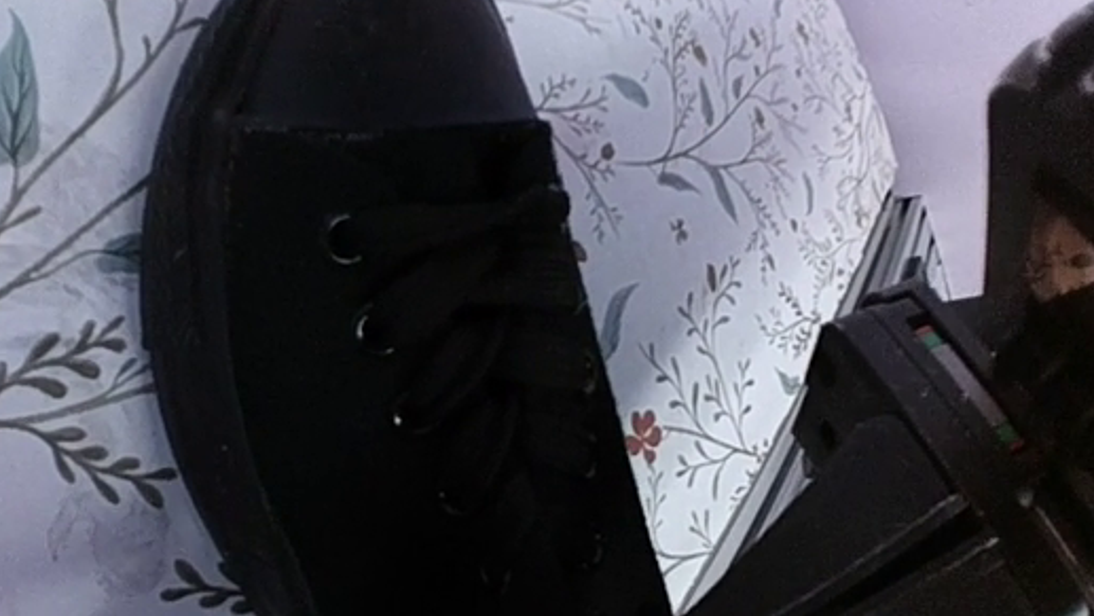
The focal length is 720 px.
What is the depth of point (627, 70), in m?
0.253
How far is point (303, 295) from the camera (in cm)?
11.2
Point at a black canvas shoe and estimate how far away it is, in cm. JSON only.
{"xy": [388, 411], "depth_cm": 11.8}
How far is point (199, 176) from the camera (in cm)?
10.7
